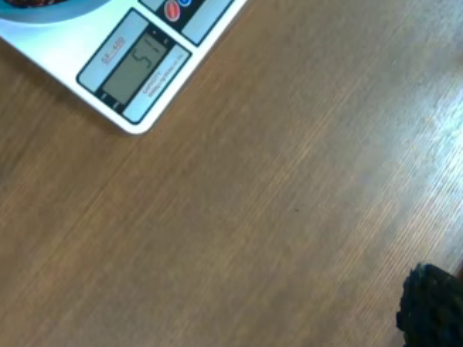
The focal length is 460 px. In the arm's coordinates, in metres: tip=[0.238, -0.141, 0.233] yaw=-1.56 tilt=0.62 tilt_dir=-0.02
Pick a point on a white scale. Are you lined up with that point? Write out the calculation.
White scale: at (122, 53)
Going straight down, the gripper lands at: (188, 224)
Gap right in the image ≈ -0.049 m
Gap up in the image ≈ 0.121 m
Image right, in the arm's axes = (cos(yaw), sin(yaw)) = (cos(-1.56), sin(-1.56)) = (0.011, -1.000)
Image up, in the arm's axes = (-sin(yaw), cos(yaw)) = (1.000, 0.011)
Move = gap right × image right + gap up × image up = -0.049 × (0.011, -1.000) + 0.121 × (1.000, 0.011) = (0.120, 0.050) m
New position = tip + move = (0.238, -0.141) + (0.120, 0.050) = (0.358, -0.091) m
Length of the move = √(0.120² + 0.050²) = 0.130 m
Lined up (within 0.02 m)? 0.130 ≥ 0.02, so no
